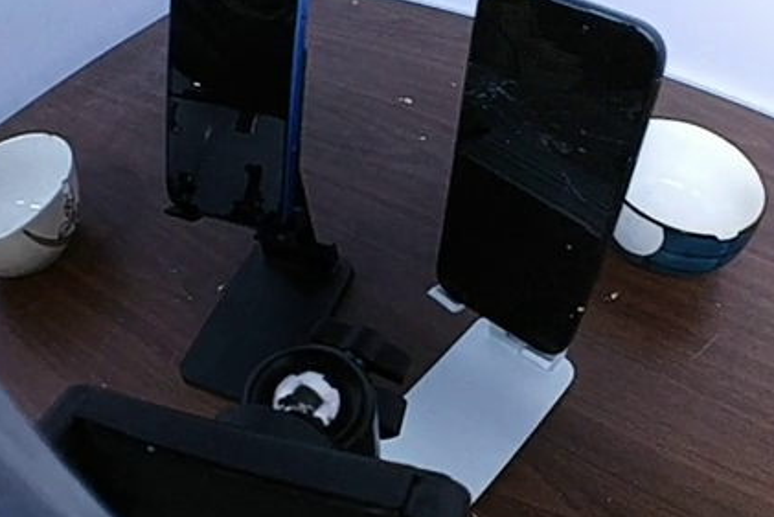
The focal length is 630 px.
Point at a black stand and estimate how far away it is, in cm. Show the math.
Location: (291, 280)
Edges: (222, 397), (315, 236)
Span in the image = sqrt((315 - 222)^2 + (397 - 236)^2) = 186 px
Actual span ≈ 11.1 cm
Depth = focal length * actual span / span in the image = 630 * 11.1 / 186 = 37.6 cm
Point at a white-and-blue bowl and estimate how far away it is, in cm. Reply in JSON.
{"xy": [695, 201], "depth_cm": 40.3}
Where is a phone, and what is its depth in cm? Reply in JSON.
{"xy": [565, 72], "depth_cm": 20.2}
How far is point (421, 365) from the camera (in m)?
0.349
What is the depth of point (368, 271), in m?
0.399
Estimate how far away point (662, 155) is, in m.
0.407
